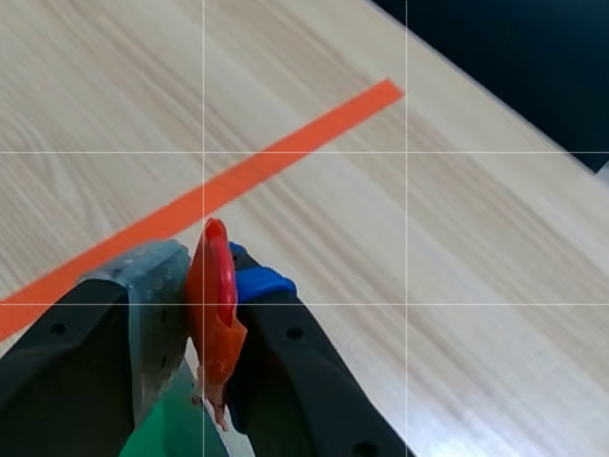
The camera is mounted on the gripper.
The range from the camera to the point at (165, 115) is 38.6 cm.
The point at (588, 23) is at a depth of 46.4 cm.
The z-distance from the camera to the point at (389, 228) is 37.7 cm.
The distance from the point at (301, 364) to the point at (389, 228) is 30.0 cm.
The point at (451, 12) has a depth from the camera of 51.1 cm.
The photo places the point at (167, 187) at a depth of 35.3 cm.
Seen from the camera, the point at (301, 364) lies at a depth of 8.2 cm.
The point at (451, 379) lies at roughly 32.8 cm from the camera.
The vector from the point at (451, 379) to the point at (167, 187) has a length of 19.7 cm.
